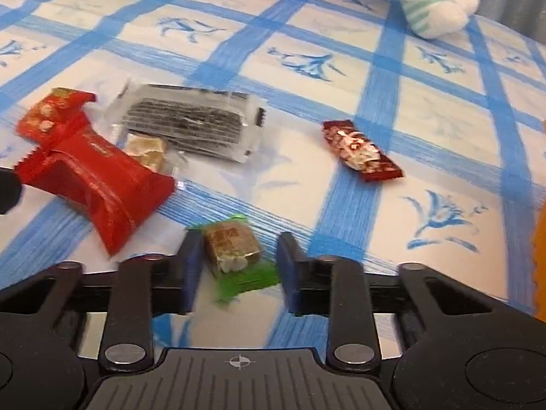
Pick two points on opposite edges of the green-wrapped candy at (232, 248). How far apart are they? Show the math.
Real span ≈ 2.9 cm
Edges: (221, 220), (249, 290)
Span in the image = √((249 - 221)² + (290 - 220)²) = 75 px
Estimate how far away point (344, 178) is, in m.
0.21
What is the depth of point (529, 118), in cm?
29.1
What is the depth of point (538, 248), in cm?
17.0
